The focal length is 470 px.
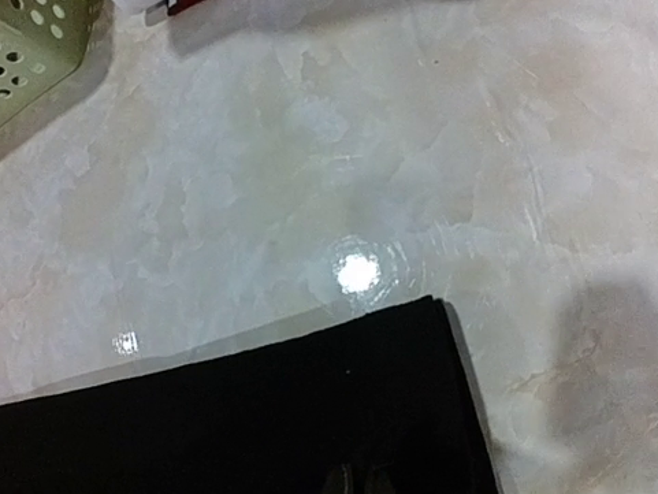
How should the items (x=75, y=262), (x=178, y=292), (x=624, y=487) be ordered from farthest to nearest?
(x=75, y=262)
(x=178, y=292)
(x=624, y=487)

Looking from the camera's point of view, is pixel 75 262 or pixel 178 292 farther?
pixel 75 262

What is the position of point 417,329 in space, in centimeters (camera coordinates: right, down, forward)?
(2.9, 2.7, 14.8)

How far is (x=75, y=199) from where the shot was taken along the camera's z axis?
204mm

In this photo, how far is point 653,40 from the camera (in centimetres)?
13.5

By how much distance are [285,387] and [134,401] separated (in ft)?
0.23

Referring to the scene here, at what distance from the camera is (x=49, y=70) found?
0.683 ft

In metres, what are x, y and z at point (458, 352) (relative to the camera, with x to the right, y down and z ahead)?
(0.042, 0.034, 0.144)

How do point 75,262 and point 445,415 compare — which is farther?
point 75,262

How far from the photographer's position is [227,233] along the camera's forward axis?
0.17 metres

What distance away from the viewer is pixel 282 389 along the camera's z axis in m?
0.16

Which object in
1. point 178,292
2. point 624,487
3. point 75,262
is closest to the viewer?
point 624,487

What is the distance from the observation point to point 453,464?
13.7 cm

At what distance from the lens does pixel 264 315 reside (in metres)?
0.17

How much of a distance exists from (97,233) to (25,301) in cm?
6.4

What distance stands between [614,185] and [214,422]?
16.7 cm

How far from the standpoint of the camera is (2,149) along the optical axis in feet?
0.77

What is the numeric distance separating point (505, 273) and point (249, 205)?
95mm

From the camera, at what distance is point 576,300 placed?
134 millimetres

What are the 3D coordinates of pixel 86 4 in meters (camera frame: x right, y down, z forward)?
(-0.144, -0.141, 0.224)

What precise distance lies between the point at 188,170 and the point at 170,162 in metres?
0.01

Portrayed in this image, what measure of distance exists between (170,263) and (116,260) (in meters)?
0.03
